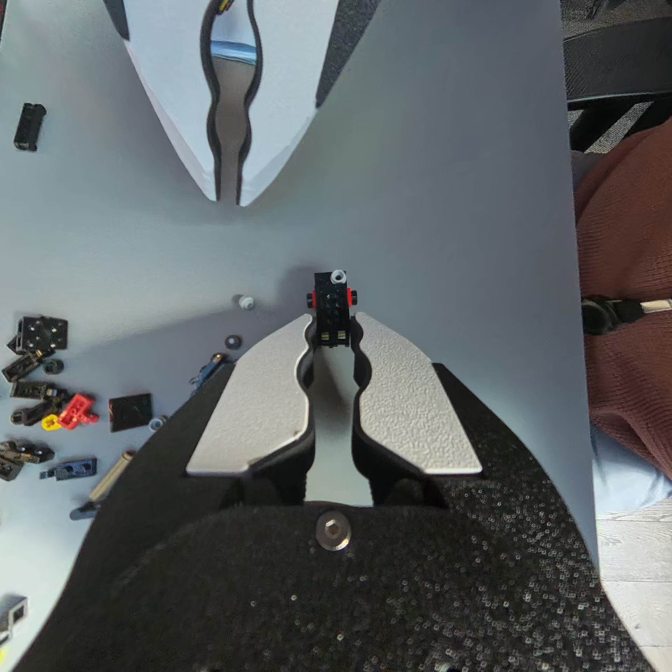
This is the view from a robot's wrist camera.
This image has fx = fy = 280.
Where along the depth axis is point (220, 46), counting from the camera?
17.5 centimetres, roughly.

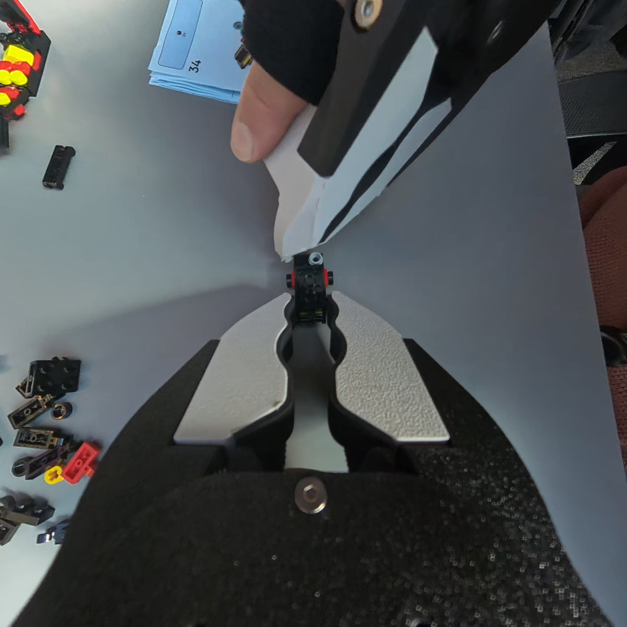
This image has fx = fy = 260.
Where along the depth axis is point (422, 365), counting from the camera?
8.3 centimetres, roughly.

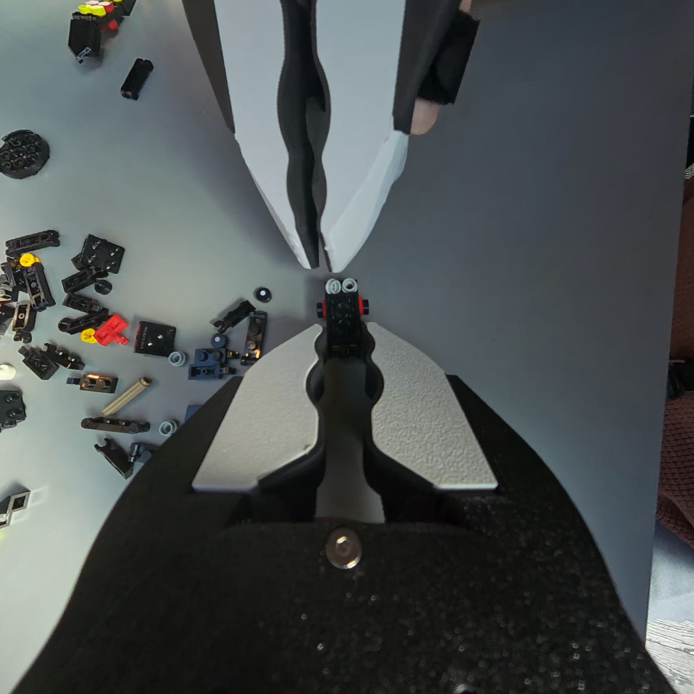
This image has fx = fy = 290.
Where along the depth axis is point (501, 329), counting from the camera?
14.6 centimetres, roughly.

